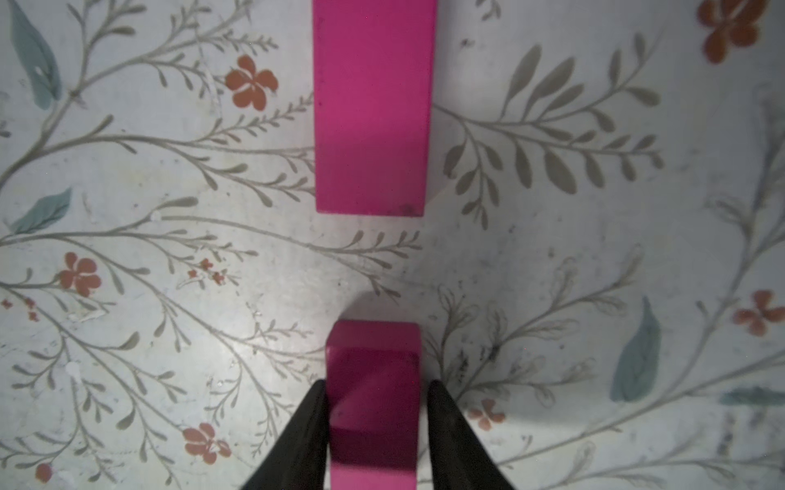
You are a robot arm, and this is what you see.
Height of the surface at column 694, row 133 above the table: 0 mm
